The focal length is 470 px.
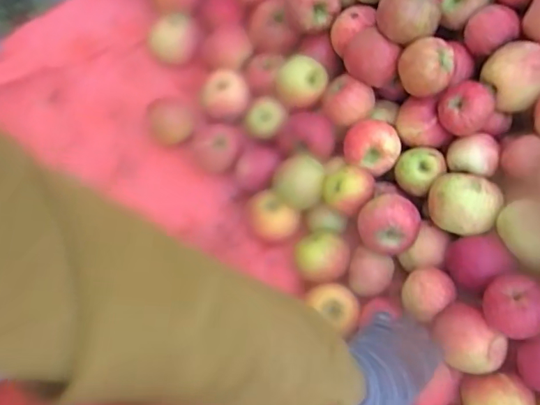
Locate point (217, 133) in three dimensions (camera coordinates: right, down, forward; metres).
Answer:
(-0.079, -0.103, 0.703)

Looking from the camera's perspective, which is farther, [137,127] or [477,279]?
[137,127]

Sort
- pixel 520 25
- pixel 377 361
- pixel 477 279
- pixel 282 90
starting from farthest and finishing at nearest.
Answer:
pixel 282 90 > pixel 520 25 > pixel 477 279 > pixel 377 361

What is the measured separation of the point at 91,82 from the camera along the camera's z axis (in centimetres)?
74.7

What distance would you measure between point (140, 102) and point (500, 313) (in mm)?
594

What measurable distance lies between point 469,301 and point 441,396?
114 millimetres

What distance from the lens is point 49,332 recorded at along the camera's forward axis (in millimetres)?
176

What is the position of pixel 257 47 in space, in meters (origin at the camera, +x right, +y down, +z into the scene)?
(-0.020, -0.251, 0.764)

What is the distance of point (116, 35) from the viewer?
75.5cm

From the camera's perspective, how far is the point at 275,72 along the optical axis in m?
0.71

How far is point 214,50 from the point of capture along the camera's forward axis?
2.439ft

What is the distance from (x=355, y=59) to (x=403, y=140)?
13.1 cm

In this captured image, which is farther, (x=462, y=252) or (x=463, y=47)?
(x=463, y=47)

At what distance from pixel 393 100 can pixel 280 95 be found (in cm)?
16.8

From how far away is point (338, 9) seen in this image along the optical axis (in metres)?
0.69

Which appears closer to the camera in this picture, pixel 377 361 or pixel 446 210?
pixel 377 361

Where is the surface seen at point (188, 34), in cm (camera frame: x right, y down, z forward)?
(-12.8, -26.1, 73.1)

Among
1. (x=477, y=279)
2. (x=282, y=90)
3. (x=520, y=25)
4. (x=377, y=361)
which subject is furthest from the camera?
(x=282, y=90)

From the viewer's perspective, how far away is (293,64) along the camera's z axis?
689 millimetres

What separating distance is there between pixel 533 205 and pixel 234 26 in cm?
51.9

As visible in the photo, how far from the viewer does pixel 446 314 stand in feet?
1.78

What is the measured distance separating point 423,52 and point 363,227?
0.23 m

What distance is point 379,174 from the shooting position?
640 millimetres
